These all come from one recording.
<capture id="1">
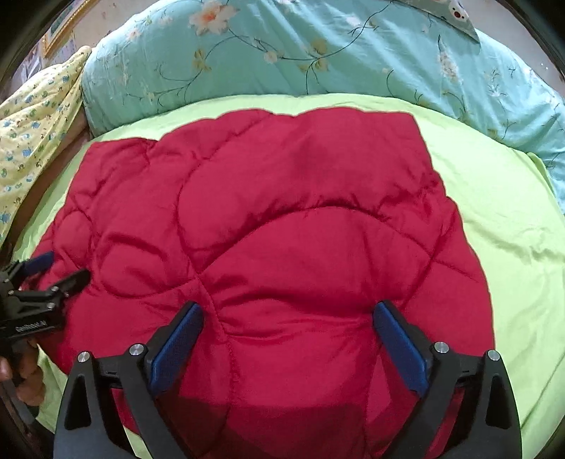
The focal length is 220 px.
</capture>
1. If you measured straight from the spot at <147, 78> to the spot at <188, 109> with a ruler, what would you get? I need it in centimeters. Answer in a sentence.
I'd say 17.1 cm.
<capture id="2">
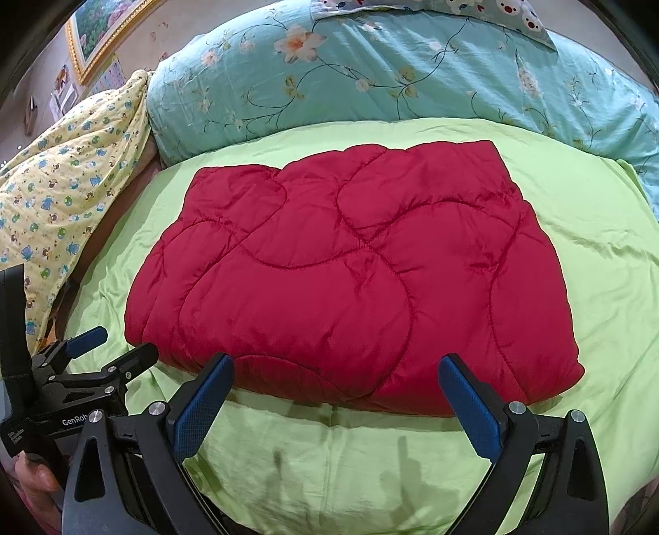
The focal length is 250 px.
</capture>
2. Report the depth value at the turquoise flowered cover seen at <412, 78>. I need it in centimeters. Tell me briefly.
Maybe 40.7 cm.
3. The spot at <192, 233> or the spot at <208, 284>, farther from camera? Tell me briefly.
The spot at <192, 233>.
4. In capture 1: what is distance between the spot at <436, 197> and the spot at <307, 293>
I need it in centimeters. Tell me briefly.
Looks like 12.0 cm.
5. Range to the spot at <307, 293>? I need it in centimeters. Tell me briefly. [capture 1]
10.5 cm, roughly.
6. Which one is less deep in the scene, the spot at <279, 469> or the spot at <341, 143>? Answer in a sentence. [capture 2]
The closer one is the spot at <279, 469>.
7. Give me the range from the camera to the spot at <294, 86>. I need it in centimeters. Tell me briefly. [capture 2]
Approximately 46.2 cm.
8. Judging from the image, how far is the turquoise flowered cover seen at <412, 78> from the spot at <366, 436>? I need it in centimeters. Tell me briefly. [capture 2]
Close to 63.8 cm.
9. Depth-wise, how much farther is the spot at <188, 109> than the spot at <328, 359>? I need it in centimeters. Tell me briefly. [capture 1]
Close to 33.1 cm.
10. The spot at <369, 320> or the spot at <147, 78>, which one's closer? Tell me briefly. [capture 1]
Looks like the spot at <369, 320>.
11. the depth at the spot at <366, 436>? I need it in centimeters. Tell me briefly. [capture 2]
Around 19.6 cm.
